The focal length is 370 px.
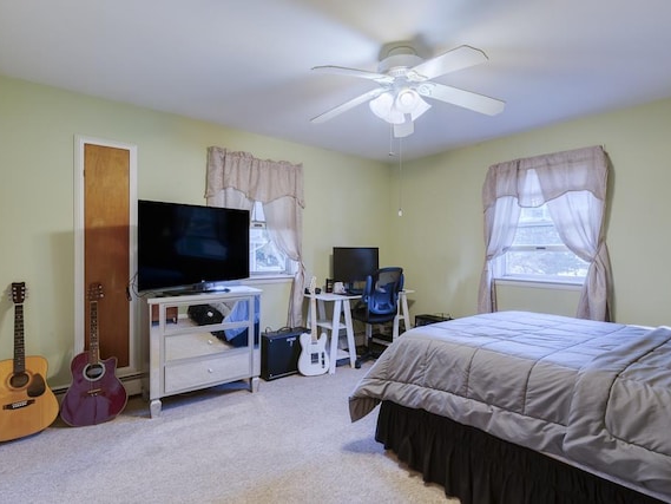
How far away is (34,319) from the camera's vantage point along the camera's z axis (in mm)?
2737

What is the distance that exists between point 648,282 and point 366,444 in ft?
8.43

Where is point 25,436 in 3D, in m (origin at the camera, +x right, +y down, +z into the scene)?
(-1.97, 1.17, 2.42)

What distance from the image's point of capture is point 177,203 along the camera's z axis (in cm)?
311

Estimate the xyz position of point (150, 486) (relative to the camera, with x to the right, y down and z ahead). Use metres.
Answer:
(-0.94, 1.20, 1.93)

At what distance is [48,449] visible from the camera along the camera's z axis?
2305mm

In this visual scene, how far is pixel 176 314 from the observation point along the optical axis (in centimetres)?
291

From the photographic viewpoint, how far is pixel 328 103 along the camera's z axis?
2998 millimetres

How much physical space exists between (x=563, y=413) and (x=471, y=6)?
186cm

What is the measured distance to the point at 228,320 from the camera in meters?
3.14

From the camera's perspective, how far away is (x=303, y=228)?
4.19m

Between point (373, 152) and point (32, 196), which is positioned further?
point (373, 152)

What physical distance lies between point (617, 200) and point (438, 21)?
2.30 meters

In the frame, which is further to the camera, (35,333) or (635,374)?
(35,333)

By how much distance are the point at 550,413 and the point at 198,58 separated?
265 centimetres

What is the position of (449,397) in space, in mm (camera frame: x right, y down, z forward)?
(575, 728, 1870)

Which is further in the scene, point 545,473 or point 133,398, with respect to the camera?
point 133,398

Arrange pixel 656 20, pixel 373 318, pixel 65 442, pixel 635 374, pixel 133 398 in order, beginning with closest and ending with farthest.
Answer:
pixel 635 374
pixel 656 20
pixel 65 442
pixel 133 398
pixel 373 318

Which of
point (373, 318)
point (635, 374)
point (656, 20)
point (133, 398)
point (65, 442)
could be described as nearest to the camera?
point (635, 374)

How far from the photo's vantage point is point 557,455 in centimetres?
149

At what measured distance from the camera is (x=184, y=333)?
2.90 metres

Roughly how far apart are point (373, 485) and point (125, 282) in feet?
7.90

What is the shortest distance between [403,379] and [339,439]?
2.19 ft
